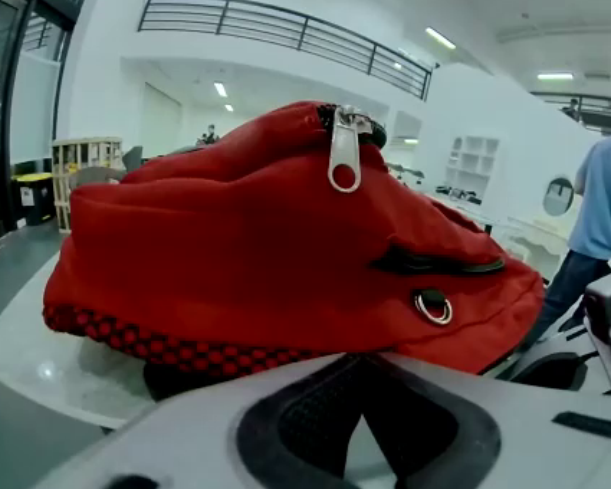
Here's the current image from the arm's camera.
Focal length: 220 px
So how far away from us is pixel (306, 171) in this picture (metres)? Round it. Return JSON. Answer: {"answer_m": 0.08}
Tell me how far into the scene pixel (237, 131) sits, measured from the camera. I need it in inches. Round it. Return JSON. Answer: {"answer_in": 4}
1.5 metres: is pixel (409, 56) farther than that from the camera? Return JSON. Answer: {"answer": true}
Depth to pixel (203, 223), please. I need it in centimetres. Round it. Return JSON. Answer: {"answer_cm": 8}
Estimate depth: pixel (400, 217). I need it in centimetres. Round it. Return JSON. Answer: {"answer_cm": 10}
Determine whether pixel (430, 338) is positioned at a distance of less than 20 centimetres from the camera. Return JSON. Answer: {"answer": true}
